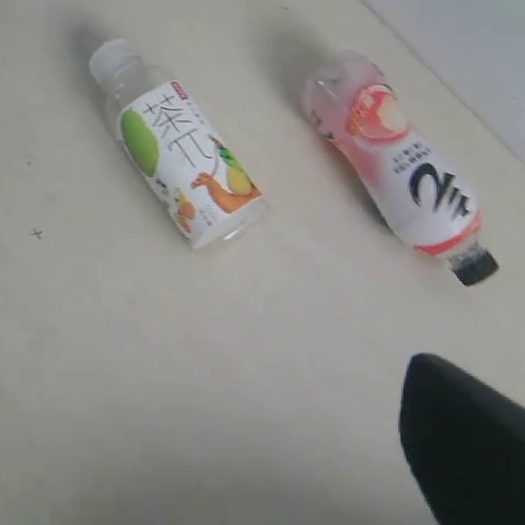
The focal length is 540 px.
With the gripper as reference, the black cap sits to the right.
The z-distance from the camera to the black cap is 42.8 cm.
